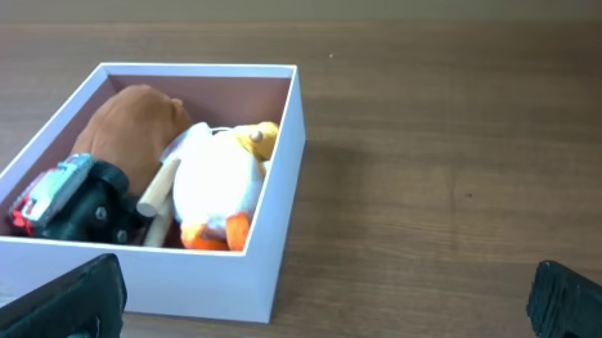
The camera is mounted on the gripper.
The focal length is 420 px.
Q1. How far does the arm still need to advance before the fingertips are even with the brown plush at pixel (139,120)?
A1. Approx. 0.238 metres.

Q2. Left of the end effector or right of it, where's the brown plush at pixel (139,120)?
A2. Left.

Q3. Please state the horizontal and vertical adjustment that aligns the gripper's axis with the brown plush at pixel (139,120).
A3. Left 0.161 metres and down 0.068 metres.

